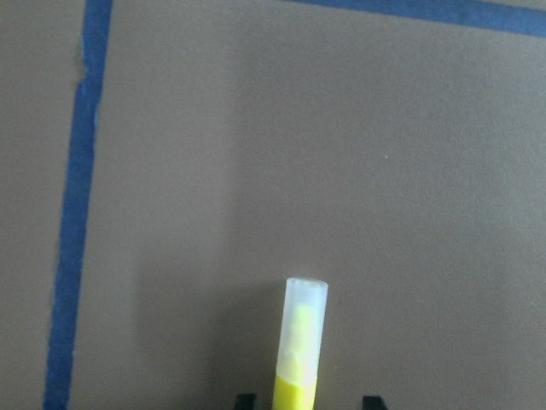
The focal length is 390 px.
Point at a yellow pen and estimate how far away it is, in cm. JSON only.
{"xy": [305, 295], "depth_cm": 14.7}
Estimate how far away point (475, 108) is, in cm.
15.6
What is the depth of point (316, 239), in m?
0.155
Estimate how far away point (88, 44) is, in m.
0.150
